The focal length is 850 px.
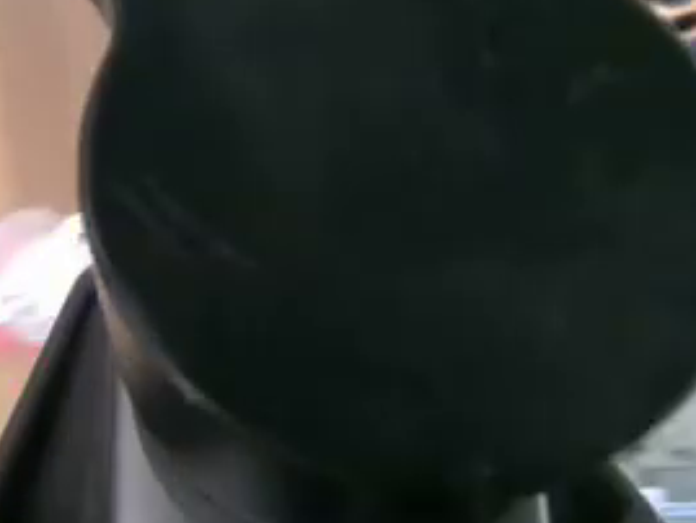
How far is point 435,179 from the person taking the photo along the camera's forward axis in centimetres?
5.0

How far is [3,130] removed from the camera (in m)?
0.54

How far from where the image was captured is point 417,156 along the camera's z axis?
5.0 centimetres

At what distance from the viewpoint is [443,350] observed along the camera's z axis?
4.7 cm

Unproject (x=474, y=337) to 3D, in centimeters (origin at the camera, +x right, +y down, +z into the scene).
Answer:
(0.7, 0.4, 4.8)

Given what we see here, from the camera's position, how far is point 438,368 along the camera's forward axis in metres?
0.05

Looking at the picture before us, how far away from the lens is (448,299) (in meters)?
0.05

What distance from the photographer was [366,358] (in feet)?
0.15

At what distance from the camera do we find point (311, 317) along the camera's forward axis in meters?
0.05

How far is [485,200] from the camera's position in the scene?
0.05 meters
